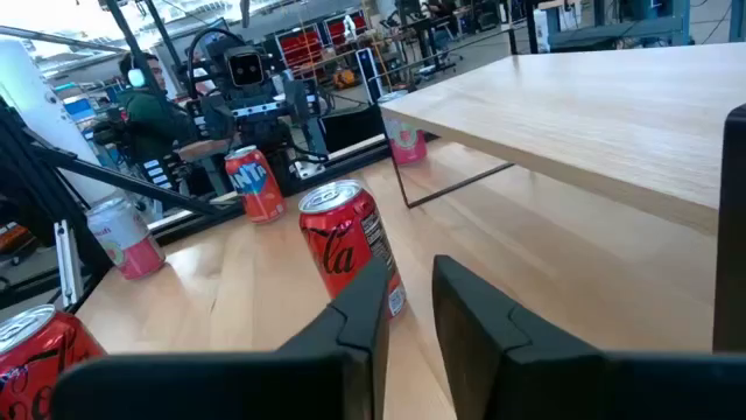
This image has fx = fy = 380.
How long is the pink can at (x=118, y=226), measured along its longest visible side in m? Around 0.124 m long.
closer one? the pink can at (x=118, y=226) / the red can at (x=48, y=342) The red can is closer.
